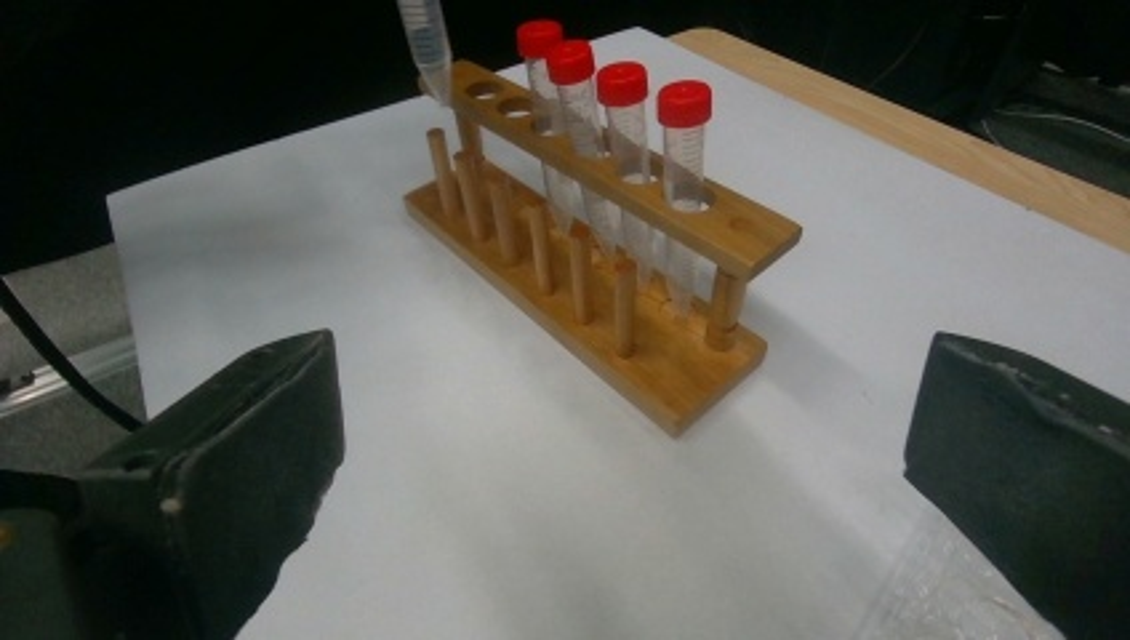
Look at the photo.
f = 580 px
**Which one is farther, camera-wise: the red cap at pixel (683, 97) or the wooden rack?
(1) the red cap
(2) the wooden rack**
2

**Edge to edge, how wide is the red cap at pixel (683, 97)?**
0.019m

